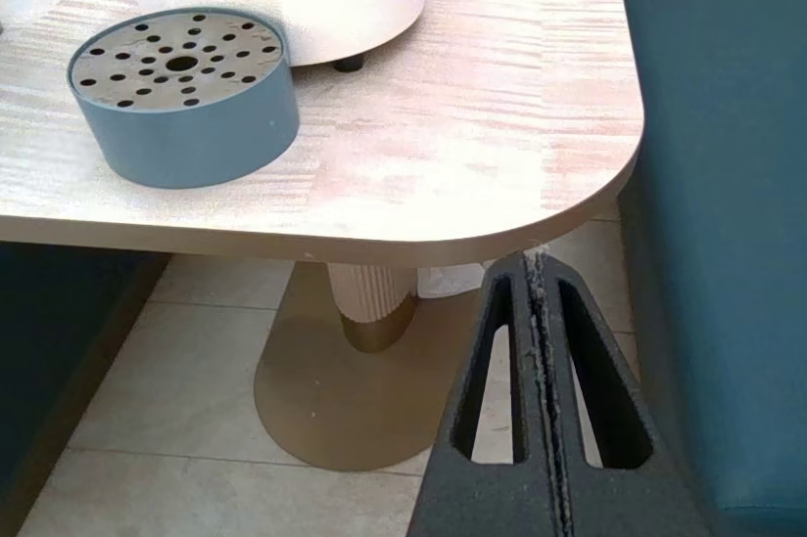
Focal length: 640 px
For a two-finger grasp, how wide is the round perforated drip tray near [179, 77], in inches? 4.4
